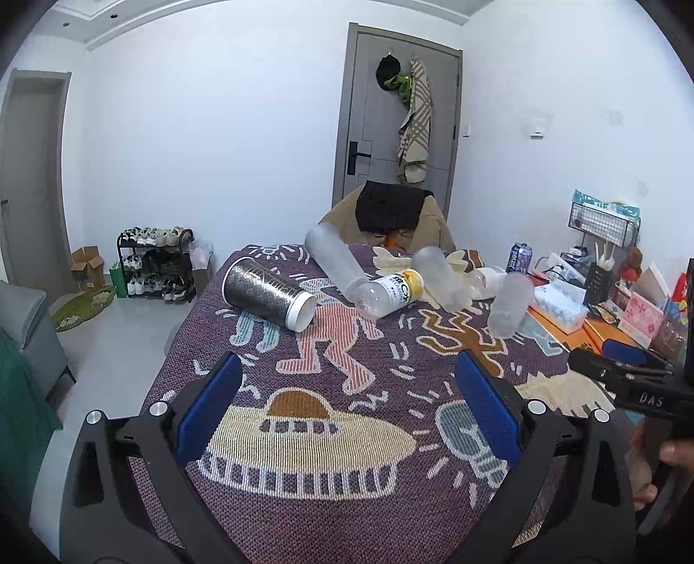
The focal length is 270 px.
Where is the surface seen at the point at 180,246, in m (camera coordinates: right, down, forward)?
(-1.150, -0.217, 1.572)

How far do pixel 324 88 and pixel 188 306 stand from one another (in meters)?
1.805

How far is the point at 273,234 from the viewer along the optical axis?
1851 millimetres

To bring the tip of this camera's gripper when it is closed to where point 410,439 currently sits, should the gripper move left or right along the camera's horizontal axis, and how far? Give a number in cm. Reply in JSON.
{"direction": "right", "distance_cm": 6.6}

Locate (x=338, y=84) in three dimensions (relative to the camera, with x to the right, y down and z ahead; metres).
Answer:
(-0.056, -1.310, 1.464)

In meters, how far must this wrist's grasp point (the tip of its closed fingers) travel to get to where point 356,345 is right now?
0.258

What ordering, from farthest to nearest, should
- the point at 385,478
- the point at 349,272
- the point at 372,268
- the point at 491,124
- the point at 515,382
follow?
the point at 491,124
the point at 372,268
the point at 349,272
the point at 515,382
the point at 385,478

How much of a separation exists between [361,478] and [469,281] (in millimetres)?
469

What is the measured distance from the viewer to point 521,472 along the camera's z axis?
0.042m

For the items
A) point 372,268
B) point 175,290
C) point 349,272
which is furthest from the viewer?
point 175,290

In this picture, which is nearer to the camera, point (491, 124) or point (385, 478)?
point (385, 478)

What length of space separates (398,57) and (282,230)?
1.560 meters

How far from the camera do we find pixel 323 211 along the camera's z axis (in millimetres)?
1838

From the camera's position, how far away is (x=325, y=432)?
9.31 inches

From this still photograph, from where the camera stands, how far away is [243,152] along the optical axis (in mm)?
1570

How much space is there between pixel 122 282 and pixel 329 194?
70.30 inches

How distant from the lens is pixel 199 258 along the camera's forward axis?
5.514 feet

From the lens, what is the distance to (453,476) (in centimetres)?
19.2

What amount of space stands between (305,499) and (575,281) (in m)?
0.923

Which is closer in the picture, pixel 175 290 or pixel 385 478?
pixel 385 478

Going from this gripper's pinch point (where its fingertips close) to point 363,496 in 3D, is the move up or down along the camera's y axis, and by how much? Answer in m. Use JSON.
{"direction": "down", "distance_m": 0.157}

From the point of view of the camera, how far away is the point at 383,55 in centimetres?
138.3

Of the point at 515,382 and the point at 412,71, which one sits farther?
the point at 412,71

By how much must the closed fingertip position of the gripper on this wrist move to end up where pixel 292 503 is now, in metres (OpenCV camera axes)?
(-0.046, 0.158, 0.032)

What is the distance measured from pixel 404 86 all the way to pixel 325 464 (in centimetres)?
195.4

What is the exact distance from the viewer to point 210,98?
134.7 centimetres

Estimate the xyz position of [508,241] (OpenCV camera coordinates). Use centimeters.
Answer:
(89.4, -20.1, 127.7)
